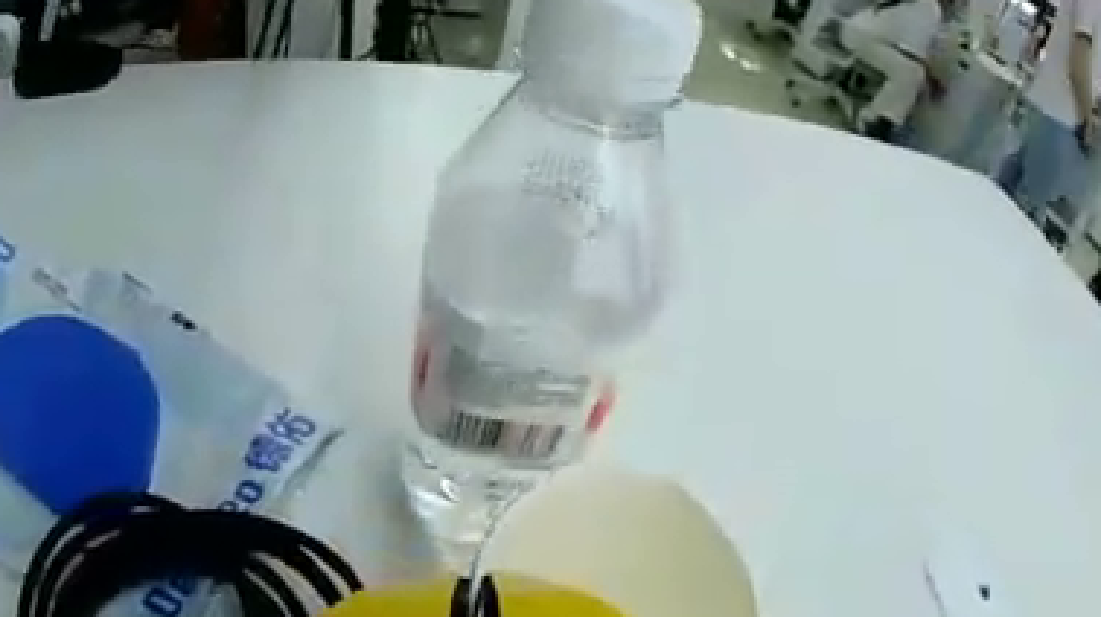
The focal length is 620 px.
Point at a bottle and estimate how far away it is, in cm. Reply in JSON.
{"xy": [546, 228], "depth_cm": 11.5}
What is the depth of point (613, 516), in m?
0.135
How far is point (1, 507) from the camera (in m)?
0.165
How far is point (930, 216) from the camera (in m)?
0.479
